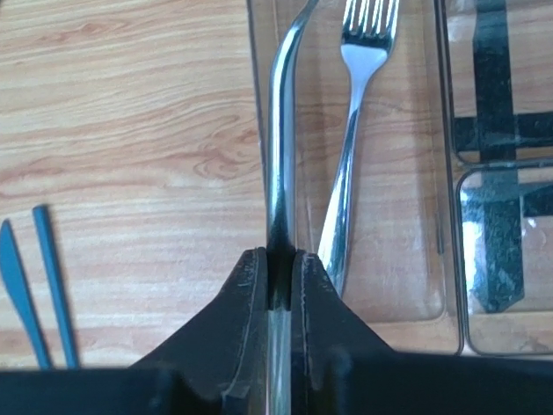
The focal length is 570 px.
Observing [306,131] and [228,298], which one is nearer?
[228,298]

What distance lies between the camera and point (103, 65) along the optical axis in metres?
0.317

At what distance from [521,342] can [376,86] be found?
5.91 inches

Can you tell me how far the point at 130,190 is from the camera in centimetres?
31.9

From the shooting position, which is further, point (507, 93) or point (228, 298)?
point (507, 93)

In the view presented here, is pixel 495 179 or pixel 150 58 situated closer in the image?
pixel 495 179

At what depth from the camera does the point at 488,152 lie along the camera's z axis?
285 mm

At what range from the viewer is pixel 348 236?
0.969 ft

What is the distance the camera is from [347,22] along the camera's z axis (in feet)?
0.935

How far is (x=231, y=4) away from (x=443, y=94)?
0.122 metres

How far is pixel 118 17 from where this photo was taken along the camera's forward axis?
314 millimetres

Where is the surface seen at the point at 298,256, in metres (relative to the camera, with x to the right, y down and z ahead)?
(0.006, 0.012, 0.144)

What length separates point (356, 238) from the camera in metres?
0.299

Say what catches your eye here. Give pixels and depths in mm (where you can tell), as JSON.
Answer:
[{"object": "straight stick", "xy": [52, 277], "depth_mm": 326}, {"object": "blue-grey knife", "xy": [15, 283], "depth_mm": 332}, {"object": "mirror-bright silver fork", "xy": [352, 112]}]

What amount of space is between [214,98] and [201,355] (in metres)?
0.239

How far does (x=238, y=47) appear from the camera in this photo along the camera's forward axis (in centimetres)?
30.4

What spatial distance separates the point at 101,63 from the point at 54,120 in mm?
43

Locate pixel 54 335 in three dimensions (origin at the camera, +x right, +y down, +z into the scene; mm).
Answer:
(-130, 75, 331)
